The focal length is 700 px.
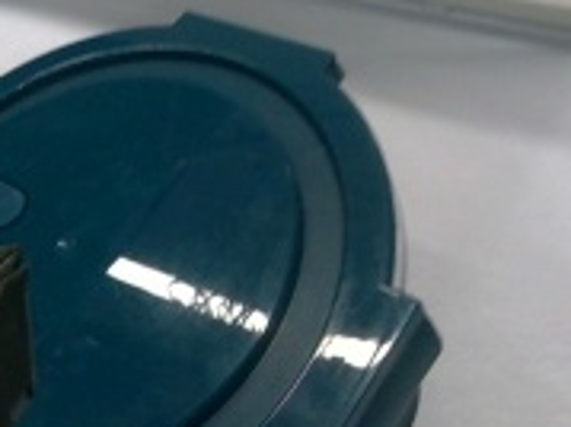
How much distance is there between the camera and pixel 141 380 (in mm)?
134

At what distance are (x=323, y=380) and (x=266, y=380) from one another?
11 mm

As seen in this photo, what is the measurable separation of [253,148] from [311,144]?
0.013 m

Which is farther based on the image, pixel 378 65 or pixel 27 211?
pixel 378 65

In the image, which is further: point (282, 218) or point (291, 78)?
point (291, 78)

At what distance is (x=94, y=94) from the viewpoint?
0.183 m

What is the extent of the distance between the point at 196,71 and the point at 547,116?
0.402 ft

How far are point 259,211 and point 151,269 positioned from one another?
0.026m

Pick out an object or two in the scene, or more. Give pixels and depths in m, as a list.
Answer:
- lid (119, 291): 0.147 m

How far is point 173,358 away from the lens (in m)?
0.135

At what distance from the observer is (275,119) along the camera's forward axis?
6.46 inches

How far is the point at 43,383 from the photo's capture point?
0.138m

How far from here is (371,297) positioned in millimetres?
131

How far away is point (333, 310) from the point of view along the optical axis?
5.22 inches

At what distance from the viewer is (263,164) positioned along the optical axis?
0.156 m

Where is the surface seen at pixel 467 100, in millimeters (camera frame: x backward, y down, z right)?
(-246, -39, 63)

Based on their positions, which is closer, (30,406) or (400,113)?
(30,406)

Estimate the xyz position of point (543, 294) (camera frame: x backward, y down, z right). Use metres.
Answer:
(-0.202, 0.023, 0.074)
